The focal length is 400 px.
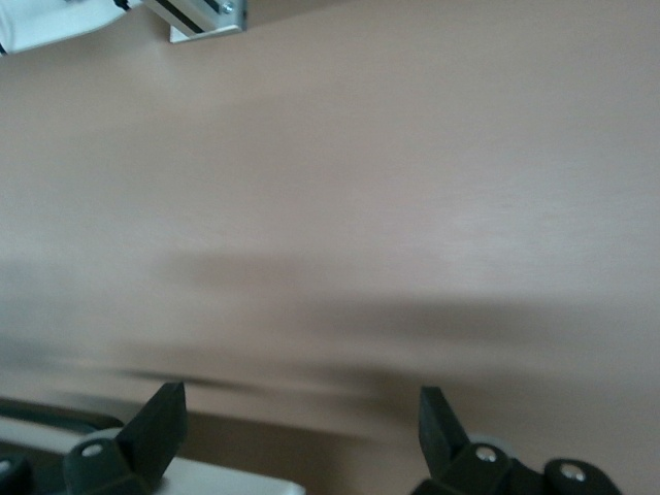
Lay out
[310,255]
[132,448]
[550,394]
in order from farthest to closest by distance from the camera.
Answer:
[310,255] > [550,394] > [132,448]

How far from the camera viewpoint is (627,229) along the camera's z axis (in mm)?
257

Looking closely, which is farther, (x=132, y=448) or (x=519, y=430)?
(x=519, y=430)

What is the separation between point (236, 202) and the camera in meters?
0.364

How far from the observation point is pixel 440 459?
0.387 ft

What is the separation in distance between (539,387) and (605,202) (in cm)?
13.2

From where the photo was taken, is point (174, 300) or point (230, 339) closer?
point (230, 339)

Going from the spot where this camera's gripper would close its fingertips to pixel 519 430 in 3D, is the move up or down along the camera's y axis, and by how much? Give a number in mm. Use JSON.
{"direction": "down", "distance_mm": 66}

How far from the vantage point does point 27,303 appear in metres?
0.460

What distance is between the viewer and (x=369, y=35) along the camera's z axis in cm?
32.6

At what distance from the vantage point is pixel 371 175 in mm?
320

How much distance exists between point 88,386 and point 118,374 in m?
0.046

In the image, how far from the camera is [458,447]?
0.112 m

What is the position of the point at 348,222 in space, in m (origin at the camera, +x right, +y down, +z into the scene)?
(0.013, -0.022, 0.326)

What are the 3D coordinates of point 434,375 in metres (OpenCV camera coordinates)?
(0.076, 0.094, 0.296)

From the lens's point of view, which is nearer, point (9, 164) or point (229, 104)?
point (229, 104)

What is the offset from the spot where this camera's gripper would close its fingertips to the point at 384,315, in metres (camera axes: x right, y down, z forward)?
(0.051, -0.008, 0.148)

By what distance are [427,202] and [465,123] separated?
65 millimetres

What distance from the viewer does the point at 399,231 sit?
0.310 meters

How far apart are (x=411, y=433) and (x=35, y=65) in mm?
575

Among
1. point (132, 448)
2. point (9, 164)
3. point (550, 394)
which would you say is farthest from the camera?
point (9, 164)

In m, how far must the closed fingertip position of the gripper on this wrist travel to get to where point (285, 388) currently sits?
0.187

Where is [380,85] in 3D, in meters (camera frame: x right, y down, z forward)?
(0.038, -0.132, 0.321)

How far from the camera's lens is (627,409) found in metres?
0.252

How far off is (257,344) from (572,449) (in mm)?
247

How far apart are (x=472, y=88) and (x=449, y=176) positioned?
68 millimetres

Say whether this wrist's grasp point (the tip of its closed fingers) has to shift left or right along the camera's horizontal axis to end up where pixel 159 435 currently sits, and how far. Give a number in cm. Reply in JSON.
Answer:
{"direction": "left", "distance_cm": 4.5}
